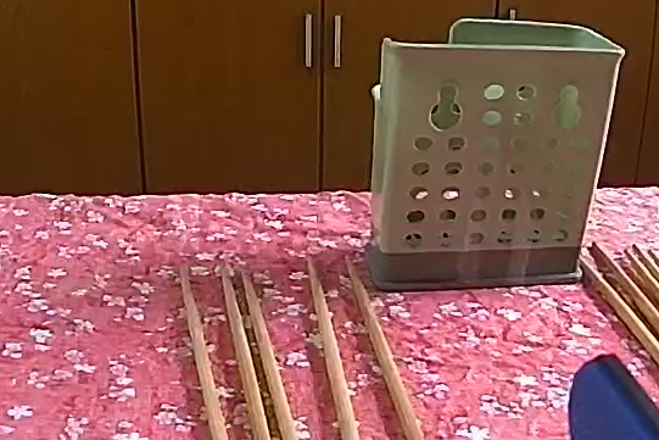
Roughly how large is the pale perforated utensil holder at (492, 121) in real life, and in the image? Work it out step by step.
Real span ≈ 15.7 cm
Opposite edges: (490, 286), (500, 21)
Span in pixels = √((500 - 490)² + (286 - 21)²) = 265 px
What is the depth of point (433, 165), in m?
0.397
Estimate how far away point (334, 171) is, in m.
1.633
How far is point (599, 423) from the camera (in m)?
0.100
